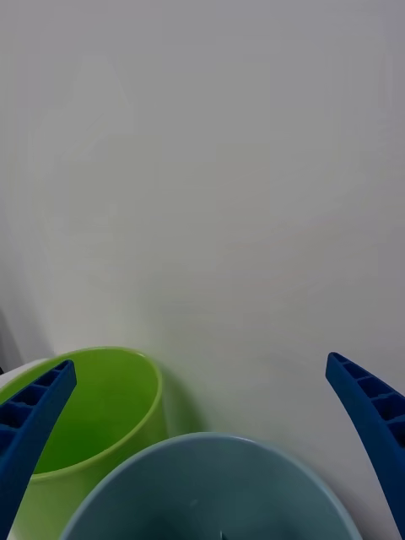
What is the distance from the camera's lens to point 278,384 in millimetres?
246

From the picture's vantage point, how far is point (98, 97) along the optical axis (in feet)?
1.035

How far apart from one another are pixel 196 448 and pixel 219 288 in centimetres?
12.2

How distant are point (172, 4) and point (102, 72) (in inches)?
4.26

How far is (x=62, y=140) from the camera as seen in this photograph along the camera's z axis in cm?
40.3

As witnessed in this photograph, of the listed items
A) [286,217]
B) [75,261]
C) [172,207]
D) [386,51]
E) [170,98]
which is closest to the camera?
[386,51]

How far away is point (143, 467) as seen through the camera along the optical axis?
0.238m

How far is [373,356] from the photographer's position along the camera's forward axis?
183 mm

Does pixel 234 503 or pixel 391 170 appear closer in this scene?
pixel 391 170

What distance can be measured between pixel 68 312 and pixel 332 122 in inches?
21.20

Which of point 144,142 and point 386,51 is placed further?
point 144,142

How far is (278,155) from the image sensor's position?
0.191m

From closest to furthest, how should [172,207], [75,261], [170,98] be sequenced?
[170,98]
[172,207]
[75,261]

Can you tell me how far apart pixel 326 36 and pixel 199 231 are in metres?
0.147

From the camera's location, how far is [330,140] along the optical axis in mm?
166

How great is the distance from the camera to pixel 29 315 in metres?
0.809

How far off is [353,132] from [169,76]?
14.4 cm

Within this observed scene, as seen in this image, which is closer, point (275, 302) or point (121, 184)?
point (275, 302)

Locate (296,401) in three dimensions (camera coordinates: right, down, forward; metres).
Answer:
(0.070, 0.092, 0.237)

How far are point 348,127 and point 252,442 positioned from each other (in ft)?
0.683

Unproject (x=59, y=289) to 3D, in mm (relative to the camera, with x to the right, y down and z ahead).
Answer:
(-247, 31, 586)

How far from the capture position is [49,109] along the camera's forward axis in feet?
1.332

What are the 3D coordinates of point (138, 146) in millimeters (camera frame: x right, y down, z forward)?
(-53, -110, 289)
